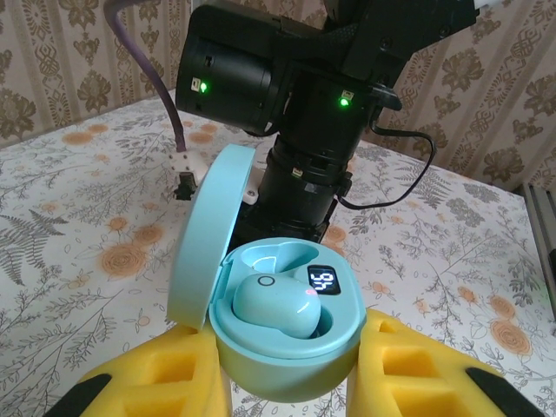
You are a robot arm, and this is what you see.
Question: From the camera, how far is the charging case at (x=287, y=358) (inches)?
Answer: 2.7 in.

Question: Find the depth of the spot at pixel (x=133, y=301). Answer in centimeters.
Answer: 30.4 cm.

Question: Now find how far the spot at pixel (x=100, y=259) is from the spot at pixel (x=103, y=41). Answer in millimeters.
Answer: 426 mm.

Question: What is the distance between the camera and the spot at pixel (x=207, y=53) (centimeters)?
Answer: 19.3 cm.

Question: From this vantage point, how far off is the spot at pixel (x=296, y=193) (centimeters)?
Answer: 23.8 cm.

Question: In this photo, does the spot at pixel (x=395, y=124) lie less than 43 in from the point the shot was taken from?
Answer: Yep.

